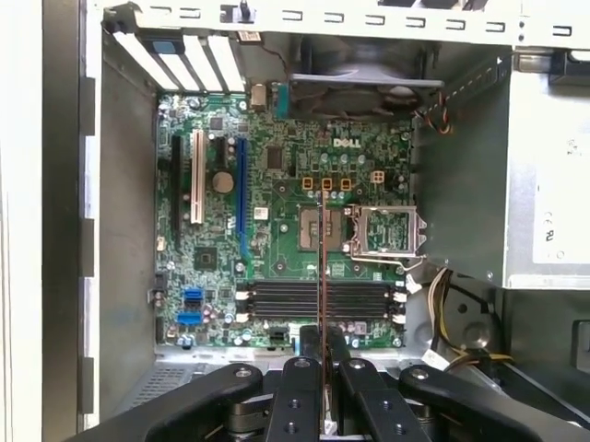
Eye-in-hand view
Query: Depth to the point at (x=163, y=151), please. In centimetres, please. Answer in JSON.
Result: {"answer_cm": 34.4}
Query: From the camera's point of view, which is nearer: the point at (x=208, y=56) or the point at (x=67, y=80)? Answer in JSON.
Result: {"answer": "point at (x=67, y=80)"}
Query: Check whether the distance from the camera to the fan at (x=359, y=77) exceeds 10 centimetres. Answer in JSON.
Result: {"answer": true}
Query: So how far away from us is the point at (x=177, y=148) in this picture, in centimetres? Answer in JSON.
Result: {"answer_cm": 33.8}
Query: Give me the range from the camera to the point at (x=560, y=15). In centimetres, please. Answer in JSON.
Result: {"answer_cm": 19.7}
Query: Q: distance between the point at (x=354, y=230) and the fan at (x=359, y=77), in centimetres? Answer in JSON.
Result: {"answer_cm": 17.1}
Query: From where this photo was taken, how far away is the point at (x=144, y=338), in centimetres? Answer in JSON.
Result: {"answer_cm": 33.1}
